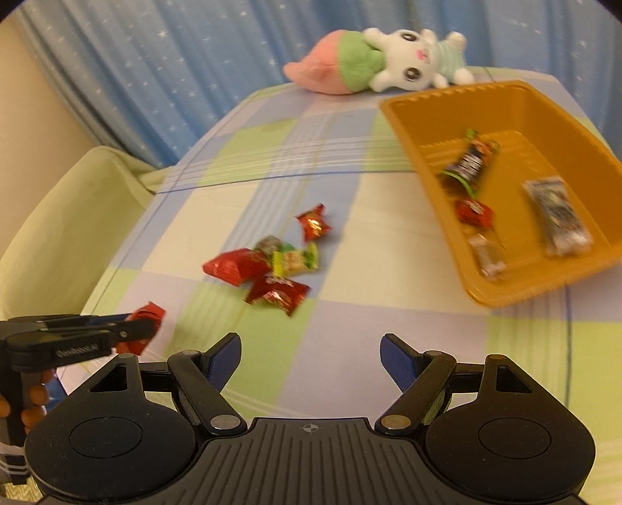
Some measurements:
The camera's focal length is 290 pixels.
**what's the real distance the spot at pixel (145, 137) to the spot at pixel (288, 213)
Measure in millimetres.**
Somewhere around 1174 millimetres.

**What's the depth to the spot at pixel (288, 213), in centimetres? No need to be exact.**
It's roughly 34 centimetres from the lens.

